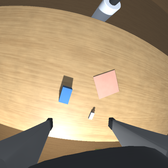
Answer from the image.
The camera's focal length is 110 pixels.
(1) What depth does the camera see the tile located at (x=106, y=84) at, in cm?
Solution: It's 47.3 cm away.
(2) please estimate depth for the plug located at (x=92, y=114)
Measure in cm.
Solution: Roughly 48.0 cm.
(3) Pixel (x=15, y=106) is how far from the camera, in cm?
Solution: 41.2 cm.
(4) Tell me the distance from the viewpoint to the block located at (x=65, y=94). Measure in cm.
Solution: It's roughly 41.5 cm from the lens.
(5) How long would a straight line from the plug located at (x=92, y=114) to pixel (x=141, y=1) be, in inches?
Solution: It's about 77.7 in.
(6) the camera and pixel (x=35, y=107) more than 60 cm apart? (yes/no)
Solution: no
